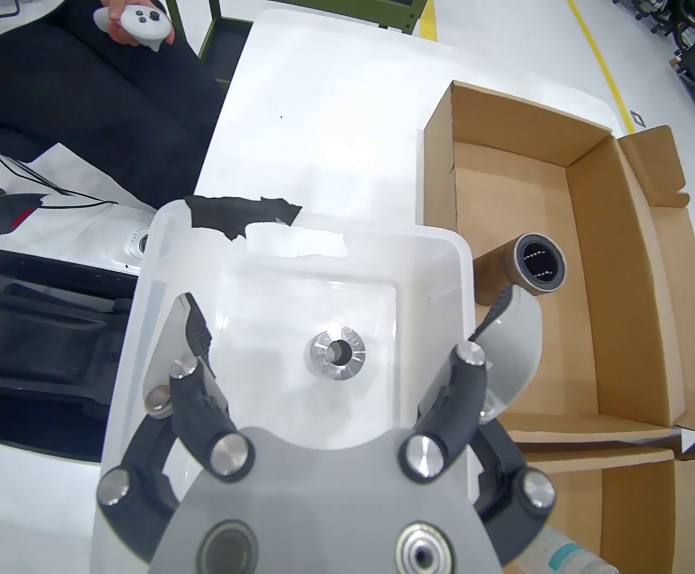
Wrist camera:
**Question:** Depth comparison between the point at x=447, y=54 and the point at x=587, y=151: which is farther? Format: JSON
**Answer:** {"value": "point at x=447, y=54"}

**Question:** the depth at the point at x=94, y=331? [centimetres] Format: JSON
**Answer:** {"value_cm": 48.1}

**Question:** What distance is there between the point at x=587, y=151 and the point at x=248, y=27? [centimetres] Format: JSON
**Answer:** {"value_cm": 115.5}

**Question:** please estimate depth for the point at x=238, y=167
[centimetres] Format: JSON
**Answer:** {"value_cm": 27.3}

